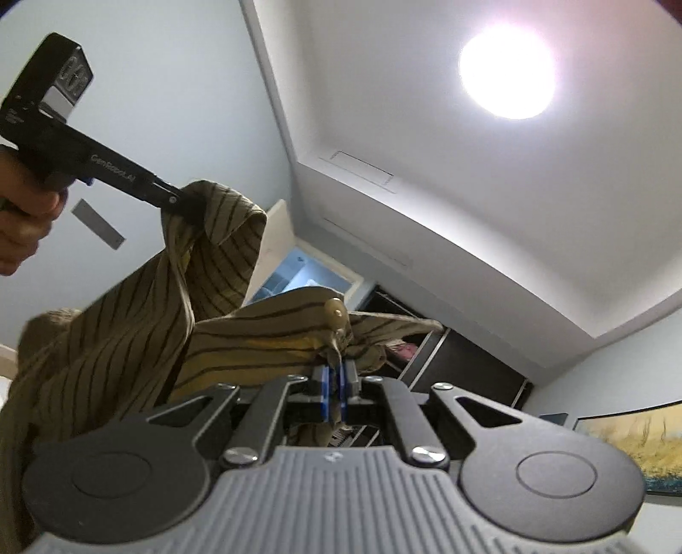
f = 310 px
Query: Along the optical axis, what's the offset from the spot at (336,70) to the spot at (457,306)? Spell it out.
Result: three feet
Query: Tell me the distance between the camera and the spot at (559,185). Spell it out.
Result: four feet
Query: Please determine how far apart the spot at (336,70) and the spot at (248,168) are. Spell it out.
Result: three feet
Query: Give me the depth of the spot at (516,307). Spell it out.
Result: six feet
Query: Report the depth value at the spot at (570,88). Spell it out.
Result: three feet
Query: the spot at (248,168) vs the spot at (487,102), which is further away
Result: the spot at (248,168)
Query: The spot at (487,102) to the spot at (559,185), how far? Spell it out.
Result: two feet
